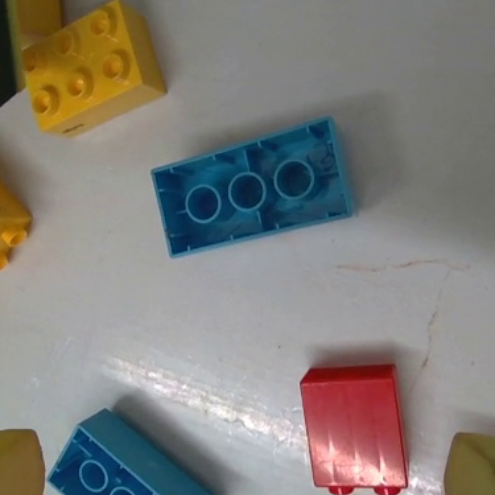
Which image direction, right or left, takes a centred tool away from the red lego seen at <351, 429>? Left.
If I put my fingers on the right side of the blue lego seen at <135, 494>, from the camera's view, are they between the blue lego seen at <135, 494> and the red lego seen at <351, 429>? Yes.
